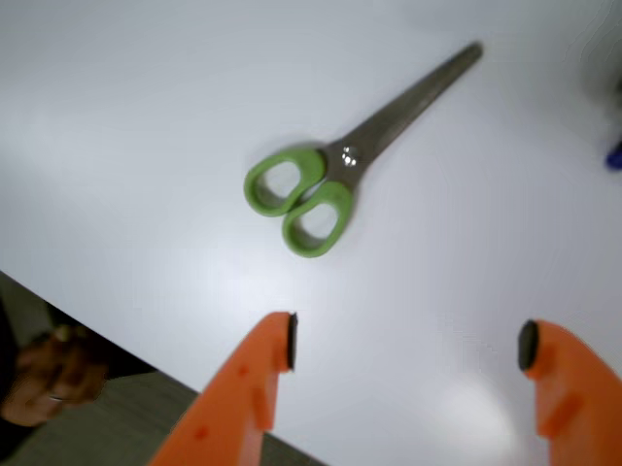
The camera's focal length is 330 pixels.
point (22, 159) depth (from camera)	195 mm
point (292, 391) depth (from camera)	195 mm
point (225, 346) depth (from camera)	197 mm
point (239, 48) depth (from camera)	154 mm
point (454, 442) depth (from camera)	180 mm
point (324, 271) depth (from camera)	171 mm
